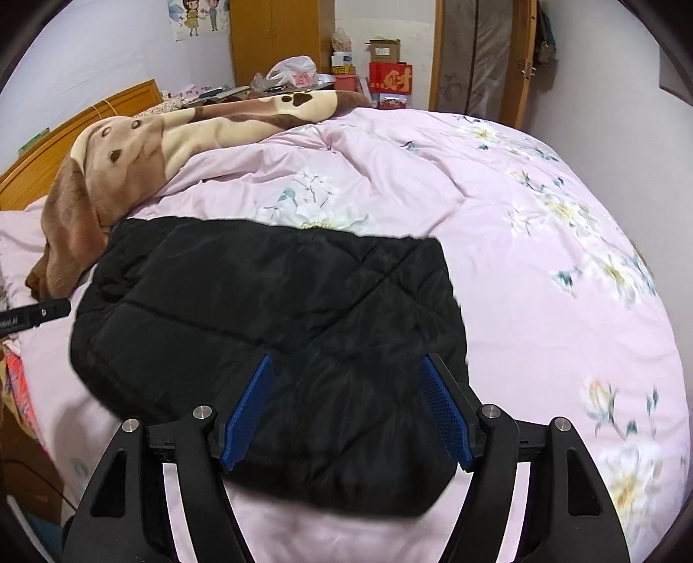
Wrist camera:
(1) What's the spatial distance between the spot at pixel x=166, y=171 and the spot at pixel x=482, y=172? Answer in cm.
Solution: roughly 76 centimeters
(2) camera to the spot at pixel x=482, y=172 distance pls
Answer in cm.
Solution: roughly 50 centimeters
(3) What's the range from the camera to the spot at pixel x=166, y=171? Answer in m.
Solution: roughly 0.50 meters
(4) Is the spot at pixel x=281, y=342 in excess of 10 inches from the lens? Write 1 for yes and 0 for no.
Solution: 0
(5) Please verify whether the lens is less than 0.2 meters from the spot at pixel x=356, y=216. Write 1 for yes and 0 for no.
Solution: 0
